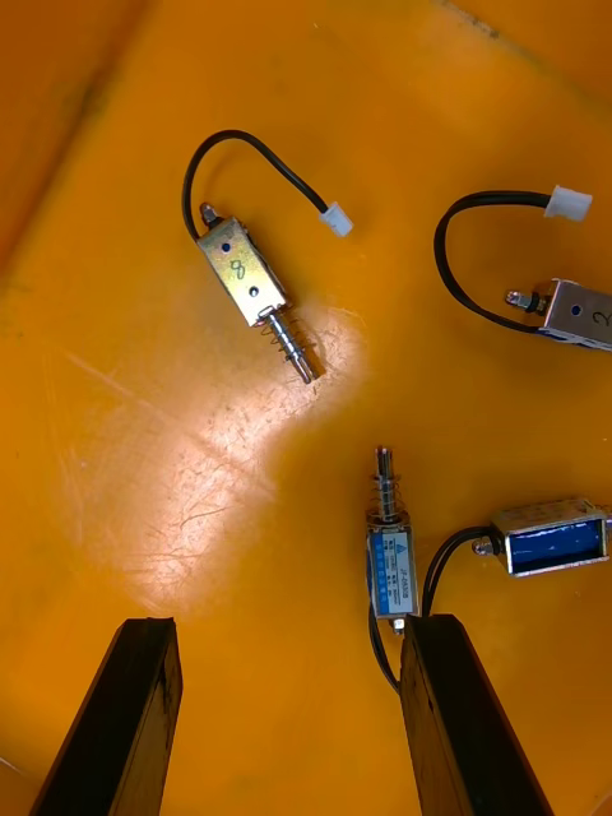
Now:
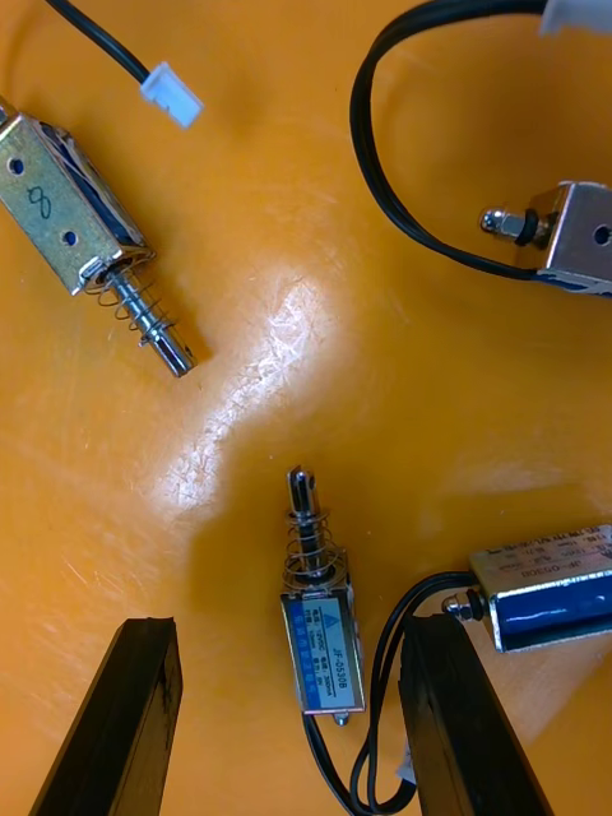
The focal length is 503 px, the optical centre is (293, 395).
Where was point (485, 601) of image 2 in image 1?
[501, 541]
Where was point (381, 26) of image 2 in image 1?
[447, 178]
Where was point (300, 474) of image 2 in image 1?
[384, 450]
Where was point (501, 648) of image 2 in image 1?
[512, 572]
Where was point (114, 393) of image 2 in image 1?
[254, 394]
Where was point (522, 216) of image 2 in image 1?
[530, 295]
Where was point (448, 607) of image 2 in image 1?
[476, 546]
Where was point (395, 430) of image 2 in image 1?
[444, 426]
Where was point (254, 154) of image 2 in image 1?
[363, 247]
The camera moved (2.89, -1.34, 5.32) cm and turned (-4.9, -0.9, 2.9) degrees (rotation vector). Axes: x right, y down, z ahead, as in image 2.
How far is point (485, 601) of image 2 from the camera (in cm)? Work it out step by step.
In image 1: (501, 541)
Lens distortion: small
Without the rotation = (501, 541) rotated by (4.9, 0.9, -2.9) degrees = (512, 486)
Parallax in y = 486 - 601 = -115 px
Pixels from centre = 486 - 395 = 91 px
Depth = (focal length * move down - pixels from centre * move ahead) / parallax = (503 * (-1.34) - 91 * 5.32) / (-115) = (-674.02 - 484.12) / (-115) = -1158.14 / (-115) = 10.1 cm
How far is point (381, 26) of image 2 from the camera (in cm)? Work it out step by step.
In image 1: (447, 178)
Lens distortion: too large to triangulate
Depth by eye: about 8.9 cm
